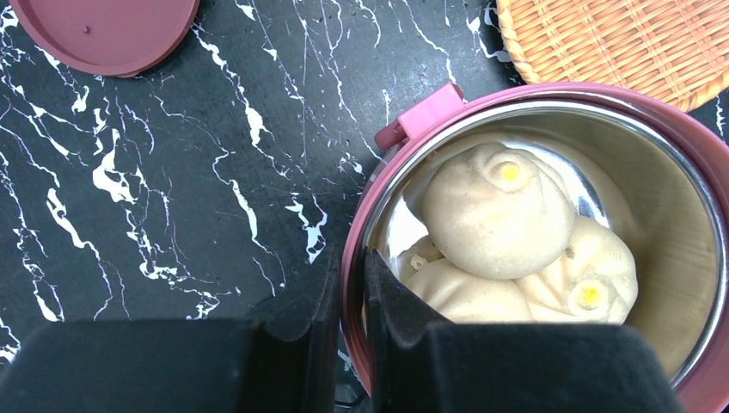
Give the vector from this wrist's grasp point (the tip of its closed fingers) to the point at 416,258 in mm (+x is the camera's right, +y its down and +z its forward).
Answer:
(28, 3, 13)

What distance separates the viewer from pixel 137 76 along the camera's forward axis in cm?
27.8

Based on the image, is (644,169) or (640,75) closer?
(644,169)

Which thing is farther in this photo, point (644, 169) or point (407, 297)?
point (644, 169)

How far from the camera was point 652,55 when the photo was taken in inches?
9.77

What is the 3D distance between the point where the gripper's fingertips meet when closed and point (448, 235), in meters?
0.038

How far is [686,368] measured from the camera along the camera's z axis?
0.461 ft

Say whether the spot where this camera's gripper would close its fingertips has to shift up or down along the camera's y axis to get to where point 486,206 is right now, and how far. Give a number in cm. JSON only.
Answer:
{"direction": "up", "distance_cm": 1.9}

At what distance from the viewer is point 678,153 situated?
129 mm

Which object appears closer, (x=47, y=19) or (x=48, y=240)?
(x=47, y=19)

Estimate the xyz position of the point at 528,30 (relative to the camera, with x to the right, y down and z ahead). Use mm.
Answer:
(113, -119, 244)

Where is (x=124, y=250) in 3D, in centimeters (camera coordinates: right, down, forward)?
(-19.1, 3.3, 30.1)

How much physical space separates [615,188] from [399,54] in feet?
0.558

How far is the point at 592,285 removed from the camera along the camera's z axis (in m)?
0.148

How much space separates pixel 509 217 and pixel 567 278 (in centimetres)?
4.2

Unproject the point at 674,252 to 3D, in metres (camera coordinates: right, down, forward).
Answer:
(0.127, 0.017, 0.147)

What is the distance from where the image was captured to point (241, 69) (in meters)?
0.274

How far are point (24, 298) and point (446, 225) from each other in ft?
1.204

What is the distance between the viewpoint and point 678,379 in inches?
5.56

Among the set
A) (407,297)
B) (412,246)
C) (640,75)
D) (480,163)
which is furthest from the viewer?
(640,75)

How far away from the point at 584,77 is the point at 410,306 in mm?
243

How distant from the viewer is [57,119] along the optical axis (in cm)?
28.6

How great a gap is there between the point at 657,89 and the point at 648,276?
162 millimetres

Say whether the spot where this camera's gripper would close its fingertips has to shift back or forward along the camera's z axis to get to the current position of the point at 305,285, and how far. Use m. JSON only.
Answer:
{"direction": "back", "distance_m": 0.047}

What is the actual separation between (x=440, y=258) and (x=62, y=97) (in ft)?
1.015

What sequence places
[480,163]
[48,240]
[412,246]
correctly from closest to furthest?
[480,163] < [412,246] < [48,240]

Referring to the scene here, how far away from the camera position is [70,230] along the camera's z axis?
300 mm
